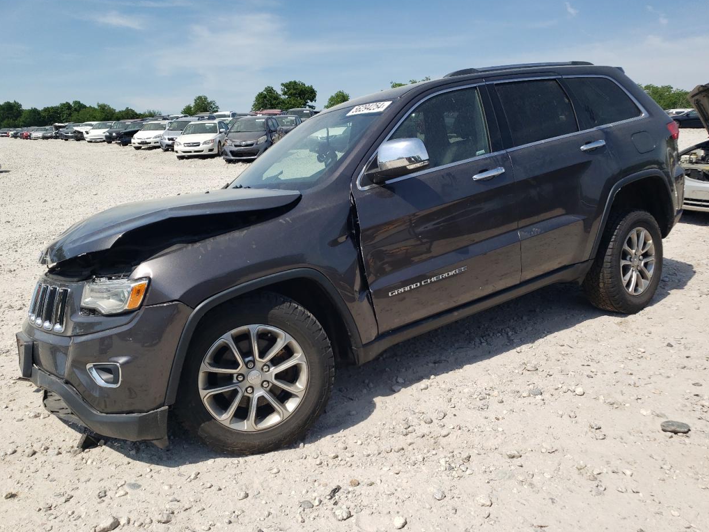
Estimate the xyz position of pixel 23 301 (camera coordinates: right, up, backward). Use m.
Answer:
(-3.42, -0.37, -5.81)

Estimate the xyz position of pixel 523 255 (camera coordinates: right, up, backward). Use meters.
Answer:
(1.15, 0.07, -3.85)

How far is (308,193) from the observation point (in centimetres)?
321

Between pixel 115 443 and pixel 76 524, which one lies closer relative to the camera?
pixel 76 524

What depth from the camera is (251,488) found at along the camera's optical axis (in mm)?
2797

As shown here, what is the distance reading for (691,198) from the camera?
7.82 metres

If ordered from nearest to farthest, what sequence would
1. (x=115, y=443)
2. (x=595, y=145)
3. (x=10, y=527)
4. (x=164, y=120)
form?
(x=10, y=527) < (x=115, y=443) < (x=595, y=145) < (x=164, y=120)

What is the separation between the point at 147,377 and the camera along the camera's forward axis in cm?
270

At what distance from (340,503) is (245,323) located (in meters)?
0.99

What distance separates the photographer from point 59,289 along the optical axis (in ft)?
9.51

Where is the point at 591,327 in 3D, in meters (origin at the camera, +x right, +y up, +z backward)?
(1.87, -0.48, -4.44)

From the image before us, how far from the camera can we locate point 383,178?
328 cm

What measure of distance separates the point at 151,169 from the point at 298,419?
1945 centimetres

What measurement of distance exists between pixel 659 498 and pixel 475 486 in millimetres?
800

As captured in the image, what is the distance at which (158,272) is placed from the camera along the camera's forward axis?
8.88ft

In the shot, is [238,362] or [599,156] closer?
[238,362]

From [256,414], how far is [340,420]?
0.59 metres

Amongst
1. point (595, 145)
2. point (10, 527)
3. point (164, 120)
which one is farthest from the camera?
point (164, 120)

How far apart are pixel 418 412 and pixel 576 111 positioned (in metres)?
2.59

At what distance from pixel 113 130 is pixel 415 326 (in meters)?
40.8

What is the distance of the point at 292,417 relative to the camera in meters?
3.03

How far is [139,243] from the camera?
9.48 ft
